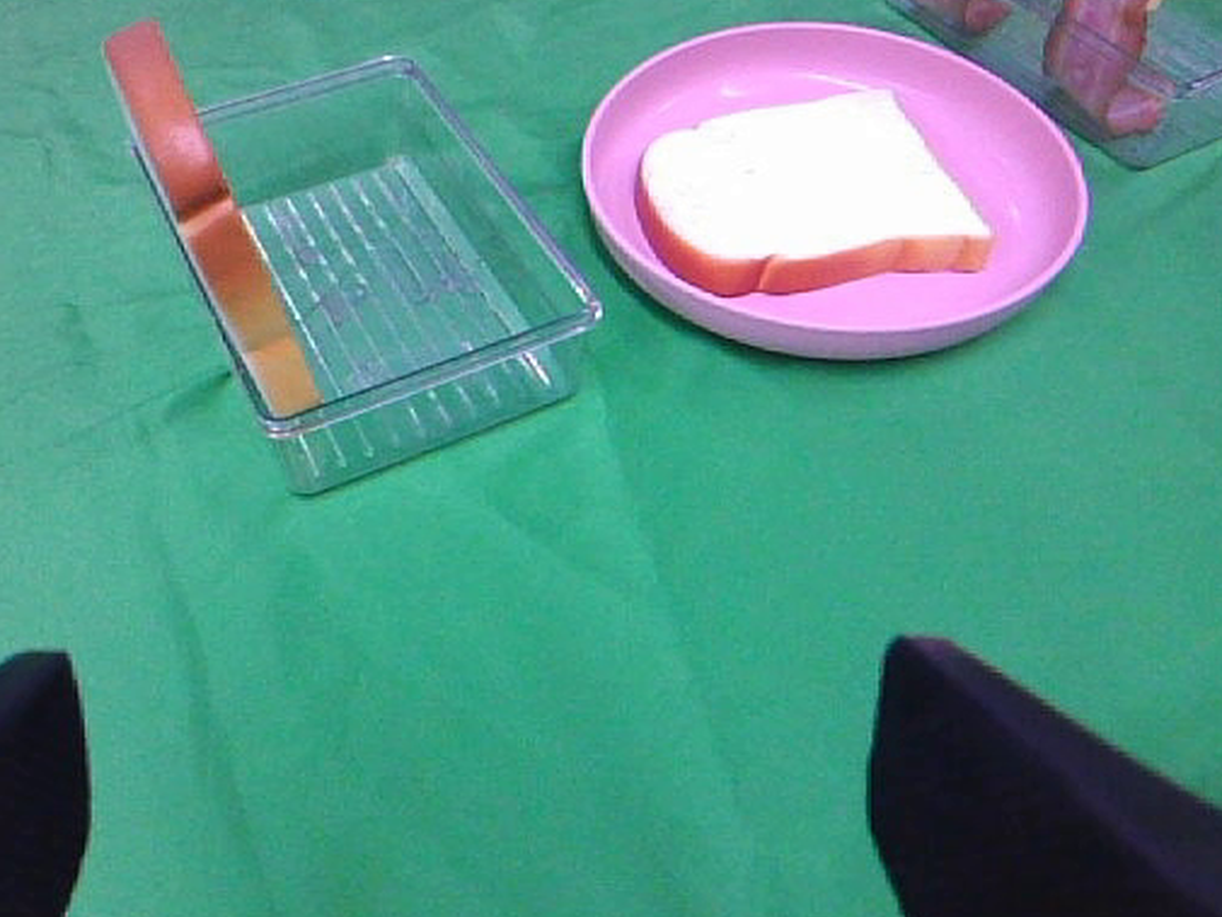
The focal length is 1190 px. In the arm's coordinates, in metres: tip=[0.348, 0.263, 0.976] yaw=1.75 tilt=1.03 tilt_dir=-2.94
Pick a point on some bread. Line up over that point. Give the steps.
Bread: pixel (782, 199)
Going straight down, the gripper lands: below the image
Gap right in the image ≈ 0.130 m
Gap up in the image ≈ 0.338 m
Image right, in the arm's axes = (cos(yaw), sin(yaw)) = (cos(1.75), sin(1.75)) = (-0.178, 0.984)
Image up, in the arm's axes = (-sin(yaw), cos(yaw)) = (-0.984, -0.178)
Move = gap right × image right + gap up × image up = 0.130 × (-0.178, 0.984) + 0.338 × (-0.984, -0.178) = (-0.356, 0.068) m
Target = tip + move = (0.348, 0.263) + (-0.356, 0.068) = (-0.008, 0.331) m
Length of the move = √((-0.356)² + 0.068²) = 0.362 m
Lined up before moving (within 0.02 m)? 0.362 ≥ 0.02, so no
